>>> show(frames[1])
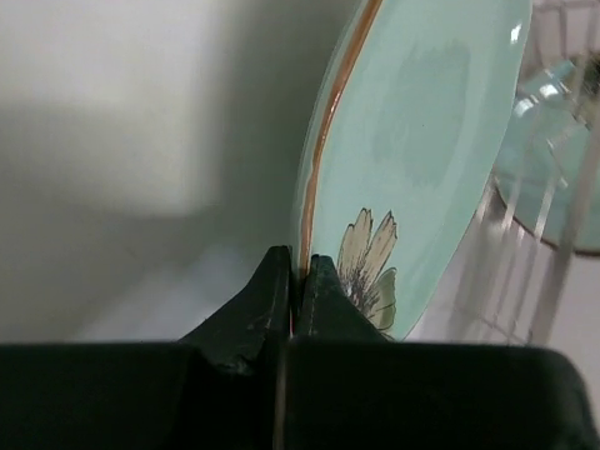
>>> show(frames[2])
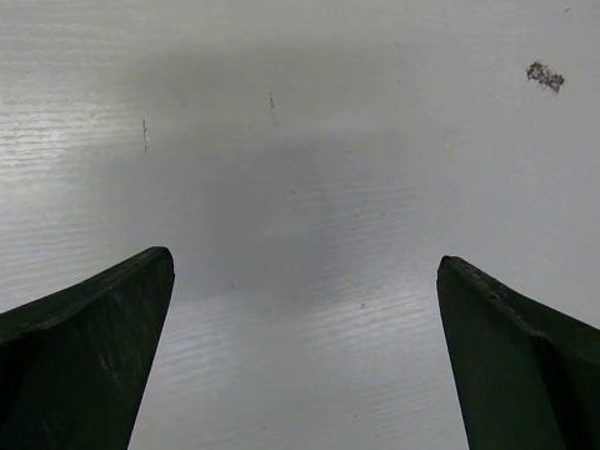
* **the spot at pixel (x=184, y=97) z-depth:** 0.24 meters
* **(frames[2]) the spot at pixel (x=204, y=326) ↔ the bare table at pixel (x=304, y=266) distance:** 0.06 meters
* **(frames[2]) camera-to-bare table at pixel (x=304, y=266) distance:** 0.27 meters
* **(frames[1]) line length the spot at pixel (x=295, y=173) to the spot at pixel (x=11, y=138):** 0.11 meters
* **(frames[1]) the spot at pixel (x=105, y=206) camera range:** 0.11 meters
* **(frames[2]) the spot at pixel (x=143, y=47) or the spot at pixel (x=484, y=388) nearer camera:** the spot at pixel (x=484, y=388)
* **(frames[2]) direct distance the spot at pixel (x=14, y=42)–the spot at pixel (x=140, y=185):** 0.08 meters
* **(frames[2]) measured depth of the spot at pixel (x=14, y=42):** 0.21 meters
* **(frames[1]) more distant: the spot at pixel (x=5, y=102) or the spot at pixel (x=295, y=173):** the spot at pixel (x=295, y=173)
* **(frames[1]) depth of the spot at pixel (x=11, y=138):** 0.09 meters
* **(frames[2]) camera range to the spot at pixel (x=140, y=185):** 0.24 meters
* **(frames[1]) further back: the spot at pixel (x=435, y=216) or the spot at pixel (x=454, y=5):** the spot at pixel (x=435, y=216)
